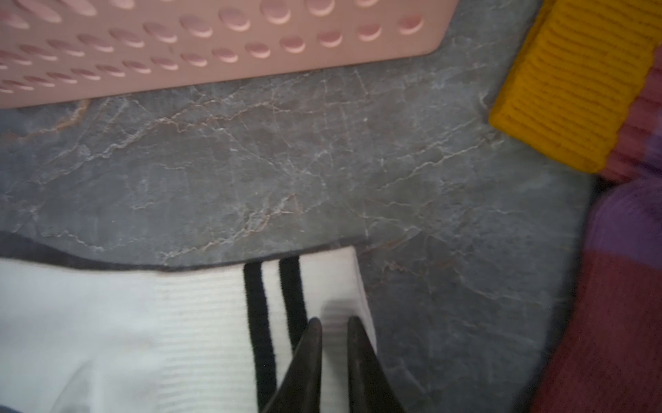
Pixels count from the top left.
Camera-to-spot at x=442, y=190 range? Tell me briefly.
Around 98mm.
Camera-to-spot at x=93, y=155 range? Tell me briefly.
Around 136mm.
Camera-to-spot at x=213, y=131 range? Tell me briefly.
Around 122mm.
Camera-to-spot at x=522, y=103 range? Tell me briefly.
Around 87mm.
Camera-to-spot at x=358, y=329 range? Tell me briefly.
Around 85mm.
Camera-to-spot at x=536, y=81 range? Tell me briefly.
Around 90mm.
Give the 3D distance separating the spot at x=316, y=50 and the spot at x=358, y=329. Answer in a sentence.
The distance is about 105mm.
